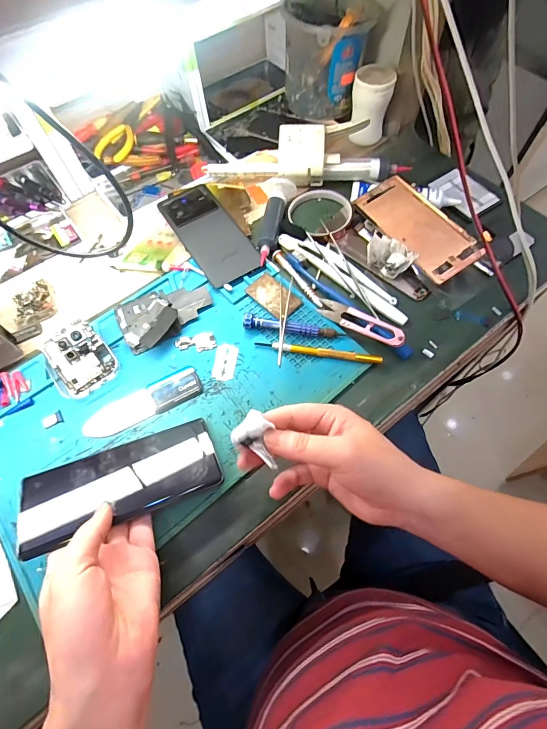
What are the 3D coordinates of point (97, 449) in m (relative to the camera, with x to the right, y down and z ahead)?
(-0.174, 0.084, 0.363)

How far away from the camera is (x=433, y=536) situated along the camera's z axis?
11.52 inches

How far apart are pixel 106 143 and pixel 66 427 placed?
411 mm

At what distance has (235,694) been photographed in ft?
1.524

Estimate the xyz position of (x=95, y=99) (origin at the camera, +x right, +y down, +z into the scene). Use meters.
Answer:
(-0.261, -0.387, 0.538)

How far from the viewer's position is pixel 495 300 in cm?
41.4

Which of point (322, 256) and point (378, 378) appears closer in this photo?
point (378, 378)

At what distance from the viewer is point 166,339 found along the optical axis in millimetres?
412

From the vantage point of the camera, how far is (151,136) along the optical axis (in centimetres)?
52.4

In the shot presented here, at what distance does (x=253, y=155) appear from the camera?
53.0 centimetres

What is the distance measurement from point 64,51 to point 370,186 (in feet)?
1.454

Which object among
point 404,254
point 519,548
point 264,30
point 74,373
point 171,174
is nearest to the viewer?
point 519,548

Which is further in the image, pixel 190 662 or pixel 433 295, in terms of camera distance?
pixel 190 662

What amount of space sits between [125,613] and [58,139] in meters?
0.532

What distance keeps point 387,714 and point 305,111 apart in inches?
27.39

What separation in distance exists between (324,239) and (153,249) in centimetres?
21.8

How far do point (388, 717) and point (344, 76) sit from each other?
68.7 cm

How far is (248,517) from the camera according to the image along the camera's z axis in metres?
0.332

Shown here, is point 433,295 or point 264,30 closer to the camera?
point 433,295

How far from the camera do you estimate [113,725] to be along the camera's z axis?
0.696 feet

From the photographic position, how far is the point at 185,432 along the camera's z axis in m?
0.358

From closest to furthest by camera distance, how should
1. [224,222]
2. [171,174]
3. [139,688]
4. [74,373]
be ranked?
[139,688] → [74,373] → [224,222] → [171,174]

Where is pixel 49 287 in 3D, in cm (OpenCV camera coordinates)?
(-27.5, -9.4, 45.2)
